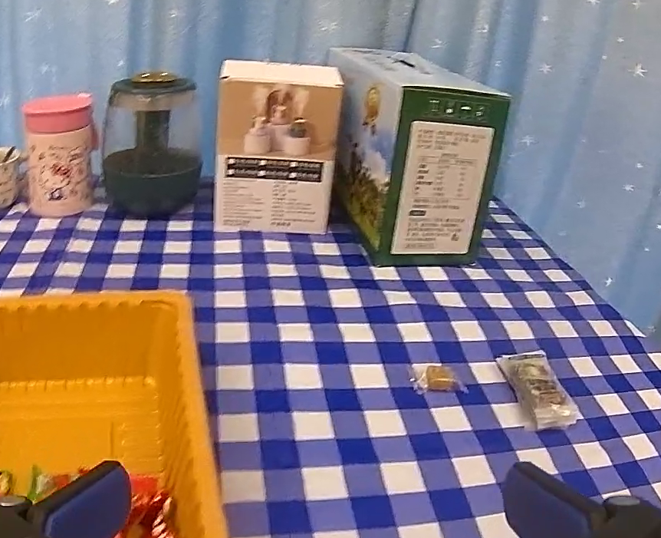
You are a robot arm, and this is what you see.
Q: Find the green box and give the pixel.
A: column 422, row 180
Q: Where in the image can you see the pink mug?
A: column 60, row 165
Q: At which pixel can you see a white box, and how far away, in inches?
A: column 277, row 169, 25.2 inches
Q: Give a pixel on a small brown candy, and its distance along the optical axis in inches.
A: column 438, row 378, 18.3 inches
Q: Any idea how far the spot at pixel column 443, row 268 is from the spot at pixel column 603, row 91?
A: Roughly 19.3 inches in a straight line.
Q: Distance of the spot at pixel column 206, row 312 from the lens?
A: The spot at pixel column 206, row 312 sits about 20.4 inches away.
